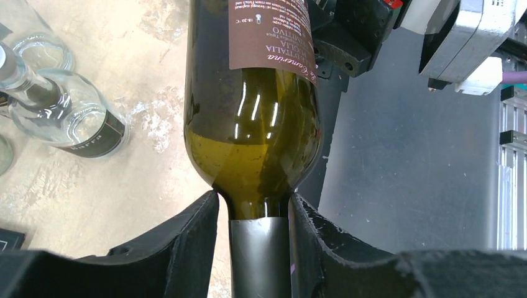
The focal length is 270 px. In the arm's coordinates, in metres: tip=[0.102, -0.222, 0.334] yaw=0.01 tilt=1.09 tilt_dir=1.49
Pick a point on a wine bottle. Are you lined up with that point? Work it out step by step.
Wine bottle: pixel (253, 138)
Going straight down, the gripper lands at: (253, 195)
Error right in the picture ≈ -0.006 m
Error up in the picture ≈ 0.022 m
Picture right, in the arm's axes = (cos(yaw), sin(yaw)) = (cos(0.01), sin(0.01)) = (1.000, 0.010)
Picture up, in the arm's axes = (-sin(yaw), cos(yaw)) = (-0.010, 1.000)
Move = error right * picture right + error up * picture up = -0.006 * (1.000, 0.010) + 0.022 * (-0.010, 1.000) = (-0.006, 0.022) m
Goal = tip + move = (0.102, -0.222) + (-0.006, 0.022) = (0.096, -0.200) m
Distance to move = sqrt((-0.006)^2 + 0.022^2) = 0.023 m
Lined up (within 0.02 m)? 0.023 >= 0.02, so no
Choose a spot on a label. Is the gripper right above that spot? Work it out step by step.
Label: pixel (270, 26)
Going straight down, the gripper lands at: (253, 195)
Error right in the picture ≈ 0.001 m
Error up in the picture ≈ 0.075 m
Picture right, in the arm's axes = (cos(yaw), sin(yaw)) = (cos(0.01), sin(0.01)) = (1.000, 0.010)
Picture up, in the arm's axes = (-sin(yaw), cos(yaw)) = (-0.010, 1.000)
Move = error right * picture right + error up * picture up = 0.001 * (1.000, 0.010) + 0.075 * (-0.010, 1.000) = (0.000, 0.075) m
Goal = tip + move = (0.102, -0.222) + (0.000, 0.075) = (0.102, -0.147) m
Distance to move = sqrt(0.000^2 + 0.075^2) = 0.075 m
Lined up (within 0.02 m)? 0.075 >= 0.02, so no
